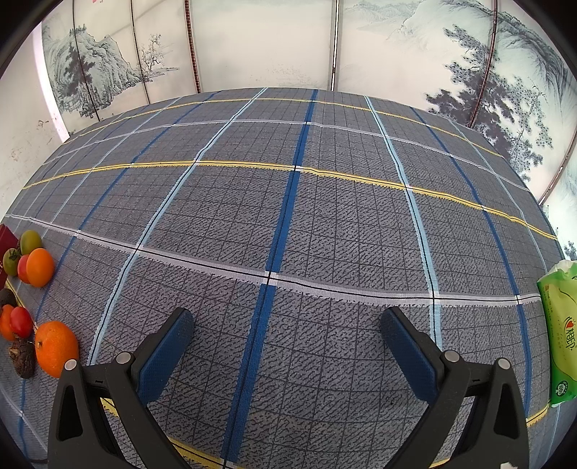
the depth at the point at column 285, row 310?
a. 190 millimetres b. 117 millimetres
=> b
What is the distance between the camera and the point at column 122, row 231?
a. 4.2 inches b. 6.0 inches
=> b
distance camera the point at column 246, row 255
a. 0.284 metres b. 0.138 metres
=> b
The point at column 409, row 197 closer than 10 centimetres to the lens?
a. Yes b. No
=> b
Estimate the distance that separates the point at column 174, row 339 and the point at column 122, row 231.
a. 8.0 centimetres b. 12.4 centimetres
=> b
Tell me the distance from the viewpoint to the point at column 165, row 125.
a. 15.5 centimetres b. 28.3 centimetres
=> b
